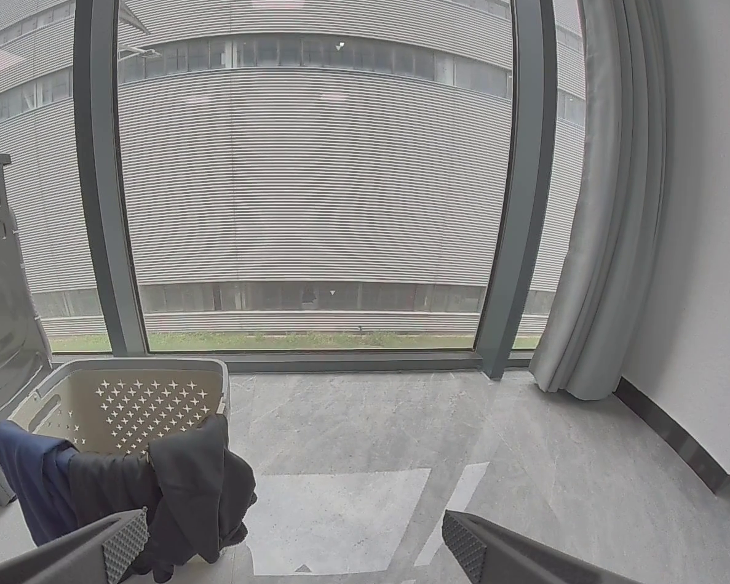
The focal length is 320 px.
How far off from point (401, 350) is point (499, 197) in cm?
72.9

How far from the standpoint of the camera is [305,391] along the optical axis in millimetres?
1076

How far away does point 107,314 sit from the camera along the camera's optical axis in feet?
2.827

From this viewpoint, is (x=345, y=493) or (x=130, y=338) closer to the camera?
(x=345, y=493)

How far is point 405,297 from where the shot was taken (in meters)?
1.301

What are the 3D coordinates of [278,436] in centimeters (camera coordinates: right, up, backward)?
(-23.8, -41.5, -83.5)

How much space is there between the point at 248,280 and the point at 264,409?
1.555 ft

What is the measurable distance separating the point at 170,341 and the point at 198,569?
3.002ft

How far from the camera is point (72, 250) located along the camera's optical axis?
886 millimetres

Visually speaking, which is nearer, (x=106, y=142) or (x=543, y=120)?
(x=106, y=142)

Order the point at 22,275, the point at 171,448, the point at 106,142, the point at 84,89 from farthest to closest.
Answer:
the point at 106,142 > the point at 84,89 > the point at 22,275 > the point at 171,448

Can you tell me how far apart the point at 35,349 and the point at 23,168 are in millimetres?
750

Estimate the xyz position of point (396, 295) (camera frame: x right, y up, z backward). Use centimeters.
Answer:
(12.4, -1.3, -129.0)

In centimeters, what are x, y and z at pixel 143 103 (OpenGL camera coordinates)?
(-68.6, 67.5, -85.1)

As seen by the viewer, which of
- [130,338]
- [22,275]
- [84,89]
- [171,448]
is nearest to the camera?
[171,448]

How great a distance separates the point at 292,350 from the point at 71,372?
84.8 cm

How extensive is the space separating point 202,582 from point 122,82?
1.447 metres

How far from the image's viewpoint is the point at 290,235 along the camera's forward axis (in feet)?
3.667

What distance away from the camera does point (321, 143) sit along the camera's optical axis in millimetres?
1054

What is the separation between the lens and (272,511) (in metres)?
0.587

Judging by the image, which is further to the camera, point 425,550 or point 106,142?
point 106,142

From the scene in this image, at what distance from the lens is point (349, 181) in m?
1.115

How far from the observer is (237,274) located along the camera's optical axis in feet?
3.641
